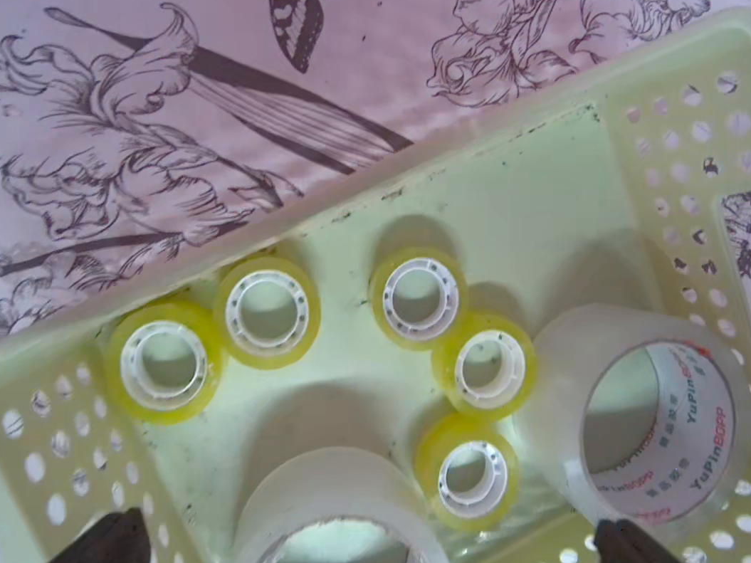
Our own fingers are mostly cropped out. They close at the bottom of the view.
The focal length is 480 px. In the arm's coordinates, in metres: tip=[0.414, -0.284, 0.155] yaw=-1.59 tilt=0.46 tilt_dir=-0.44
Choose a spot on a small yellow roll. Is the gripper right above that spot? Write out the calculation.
Small yellow roll: at (462, 438)
Where the gripper would land: (314, 369)
Gap right in the picture ≈ 0.069 m
Gap up in the picture ≈ -0.031 m
Picture right, in the arm's axes = (cos(yaw), sin(yaw)) = (cos(-1.59), sin(-1.59)) = (-0.019, -1.000)
Picture up, in the arm's axes = (-sin(yaw), cos(yaw)) = (1.000, -0.019)
Move = gap right × picture right + gap up × picture up = 0.069 × (-0.019, -1.000) + (-0.031) × (1.000, -0.019) = (-0.032, -0.068) m
Goal = tip + move = (0.414, -0.284) + (-0.032, -0.068) = (0.382, -0.352) m
Distance to move = √((-0.032)² + (-0.068)²) = 0.075 m
Lined up (within 0.02 m)? 0.075 ≥ 0.02, so no
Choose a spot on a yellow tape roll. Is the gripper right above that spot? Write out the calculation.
Yellow tape roll: at (268, 346)
Where the gripper would land: (314, 369)
Gap right in the picture ≈ -0.021 m
Gap up in the picture ≈ 0.014 m
Picture right, in the arm's axes = (cos(yaw), sin(yaw)) = (cos(-1.59), sin(-1.59)) = (-0.019, -1.000)
Picture up, in the arm's axes = (-sin(yaw), cos(yaw)) = (1.000, -0.019)
Move = gap right × picture right + gap up × picture up = -0.021 × (-0.019, -1.000) + 0.014 × (1.000, -0.019) = (0.014, 0.021) m
Goal = tip + move = (0.414, -0.284) + (0.014, 0.021) = (0.428, -0.263) m
Distance to move = √(0.014² + 0.021²) = 0.025 m
Lined up (within 0.02 m)? 0.025 ≥ 0.02, so no
